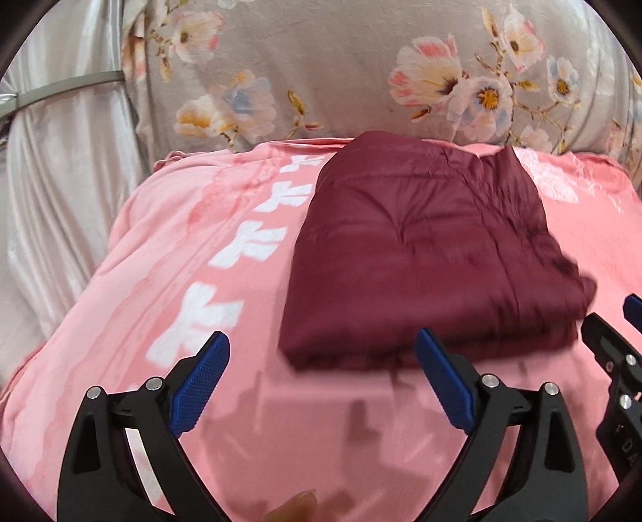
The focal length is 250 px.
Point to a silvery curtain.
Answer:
[60,161]

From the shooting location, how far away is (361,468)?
11.0 cm

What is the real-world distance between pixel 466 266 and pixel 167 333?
11.19 inches

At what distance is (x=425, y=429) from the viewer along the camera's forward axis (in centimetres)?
12.2

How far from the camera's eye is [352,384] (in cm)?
16.0

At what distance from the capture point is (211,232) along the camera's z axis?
398mm

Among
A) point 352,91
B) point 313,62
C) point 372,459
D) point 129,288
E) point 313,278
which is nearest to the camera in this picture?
point 372,459

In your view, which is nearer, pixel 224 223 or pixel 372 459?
pixel 372 459

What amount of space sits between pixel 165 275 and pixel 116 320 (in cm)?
10.8

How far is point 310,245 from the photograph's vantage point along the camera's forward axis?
0.199 meters

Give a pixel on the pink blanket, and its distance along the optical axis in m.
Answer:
(193,257), 0.345 m

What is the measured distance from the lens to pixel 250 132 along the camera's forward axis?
571mm

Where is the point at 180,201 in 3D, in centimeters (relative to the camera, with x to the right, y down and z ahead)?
(-28.3, -11.9, 43.1)

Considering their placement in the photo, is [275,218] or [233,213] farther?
[233,213]

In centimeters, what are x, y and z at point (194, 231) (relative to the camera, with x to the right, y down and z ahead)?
(-23.5, -5.4, 41.5)

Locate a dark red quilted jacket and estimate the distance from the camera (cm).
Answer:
(425, 257), 14.9 cm

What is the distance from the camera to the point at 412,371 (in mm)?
158

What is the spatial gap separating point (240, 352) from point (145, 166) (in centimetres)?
62.6

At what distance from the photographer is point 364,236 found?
0.583 feet

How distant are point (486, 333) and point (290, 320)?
127 millimetres

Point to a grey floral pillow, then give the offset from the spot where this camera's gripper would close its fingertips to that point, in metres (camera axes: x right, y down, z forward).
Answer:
[361, 72], offset (0.088, -0.437, 0.281)
